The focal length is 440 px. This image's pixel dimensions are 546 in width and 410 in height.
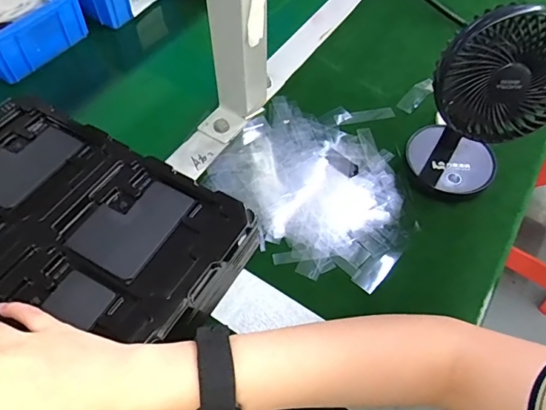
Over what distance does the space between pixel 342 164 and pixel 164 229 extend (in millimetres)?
202

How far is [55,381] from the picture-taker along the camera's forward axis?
0.27 meters

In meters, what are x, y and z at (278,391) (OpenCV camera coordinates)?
(0.004, 0.118, 0.278)

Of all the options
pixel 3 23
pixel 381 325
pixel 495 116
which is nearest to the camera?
pixel 381 325

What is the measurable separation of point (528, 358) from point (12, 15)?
60.6 cm

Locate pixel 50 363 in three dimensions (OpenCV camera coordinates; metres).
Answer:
(-0.136, 0.097, 0.274)

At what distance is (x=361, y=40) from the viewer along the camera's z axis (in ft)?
2.01

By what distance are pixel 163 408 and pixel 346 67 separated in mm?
458

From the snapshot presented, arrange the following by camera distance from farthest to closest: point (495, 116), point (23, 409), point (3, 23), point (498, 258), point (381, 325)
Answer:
point (3, 23), point (498, 258), point (495, 116), point (381, 325), point (23, 409)

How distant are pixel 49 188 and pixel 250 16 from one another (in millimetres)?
233

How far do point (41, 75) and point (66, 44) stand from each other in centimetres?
4.9

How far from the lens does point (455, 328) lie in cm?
31.3

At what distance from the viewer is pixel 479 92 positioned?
1.122 feet

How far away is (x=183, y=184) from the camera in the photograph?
0.40 m

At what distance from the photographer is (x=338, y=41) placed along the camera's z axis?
600mm

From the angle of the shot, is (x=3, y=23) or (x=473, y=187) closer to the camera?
(x=473, y=187)

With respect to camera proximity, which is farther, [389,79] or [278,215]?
[389,79]

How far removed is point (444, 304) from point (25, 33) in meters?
0.54

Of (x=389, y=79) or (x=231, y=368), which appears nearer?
(x=231, y=368)

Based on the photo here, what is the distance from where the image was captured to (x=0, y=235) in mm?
370

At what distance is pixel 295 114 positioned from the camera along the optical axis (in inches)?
20.27

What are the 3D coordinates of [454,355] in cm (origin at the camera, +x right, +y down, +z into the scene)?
(12.2, 10.1, 29.1)

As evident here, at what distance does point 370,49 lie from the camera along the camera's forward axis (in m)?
0.60
